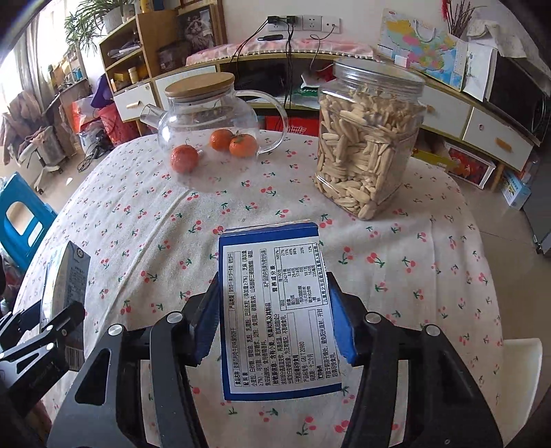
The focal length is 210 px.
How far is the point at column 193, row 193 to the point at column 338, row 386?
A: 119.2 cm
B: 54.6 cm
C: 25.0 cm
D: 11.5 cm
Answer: C
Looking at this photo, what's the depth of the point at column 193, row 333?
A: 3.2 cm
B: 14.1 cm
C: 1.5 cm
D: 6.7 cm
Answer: D
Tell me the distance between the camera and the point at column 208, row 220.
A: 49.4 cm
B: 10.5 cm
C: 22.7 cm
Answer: C
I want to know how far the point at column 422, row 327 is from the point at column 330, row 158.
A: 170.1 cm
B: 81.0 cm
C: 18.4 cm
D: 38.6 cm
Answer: C
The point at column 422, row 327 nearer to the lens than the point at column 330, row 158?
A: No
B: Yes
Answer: B
